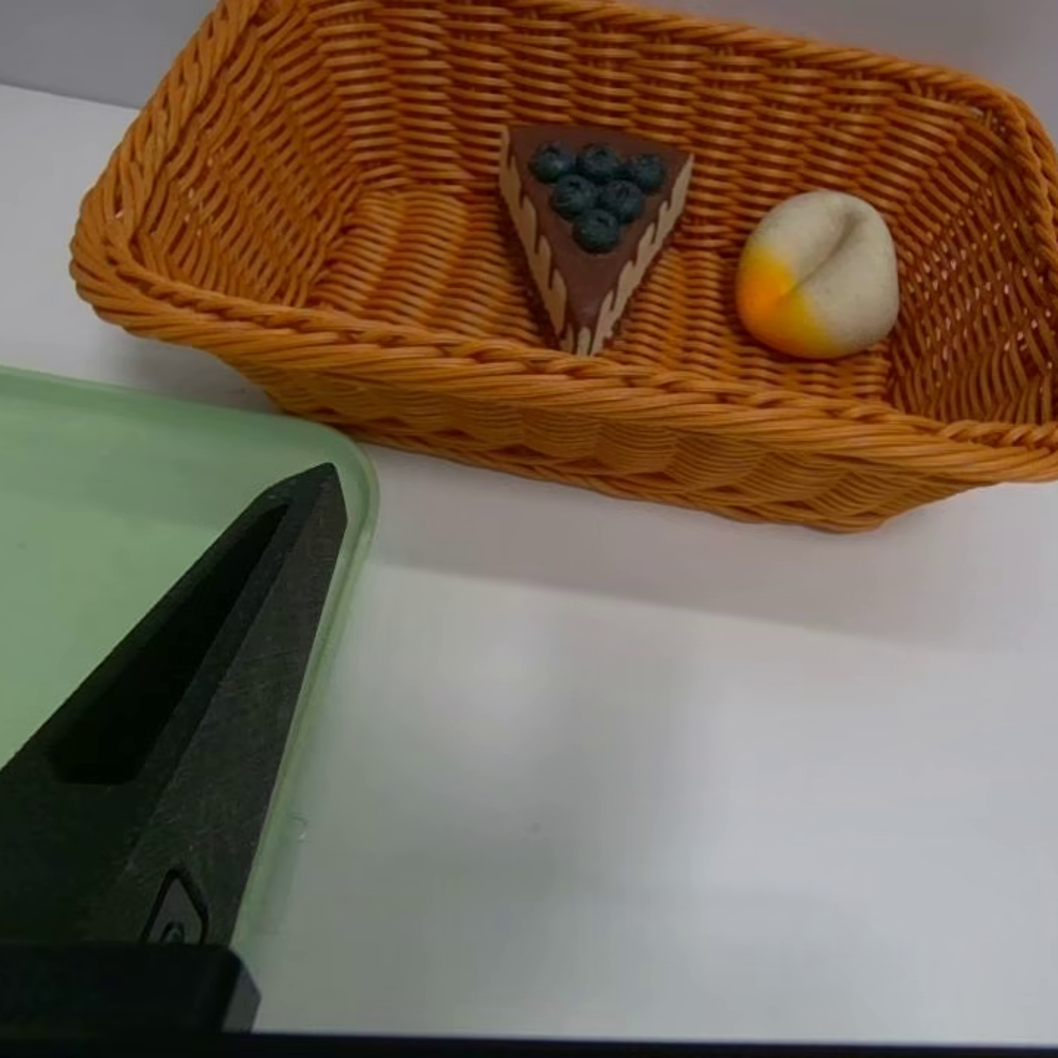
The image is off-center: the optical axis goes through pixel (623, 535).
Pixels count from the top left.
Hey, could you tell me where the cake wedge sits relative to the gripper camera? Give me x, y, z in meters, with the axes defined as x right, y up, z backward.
(-0.010, 0.108, -0.327)

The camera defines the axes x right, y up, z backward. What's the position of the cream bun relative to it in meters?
(0.072, 0.097, -0.353)

